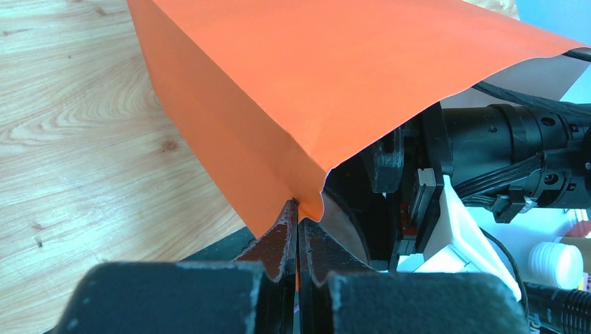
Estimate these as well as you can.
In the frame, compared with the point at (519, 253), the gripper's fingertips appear higher.
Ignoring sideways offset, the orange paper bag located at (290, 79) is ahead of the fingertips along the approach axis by 0.03 m.
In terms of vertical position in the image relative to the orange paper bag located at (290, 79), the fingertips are further down.
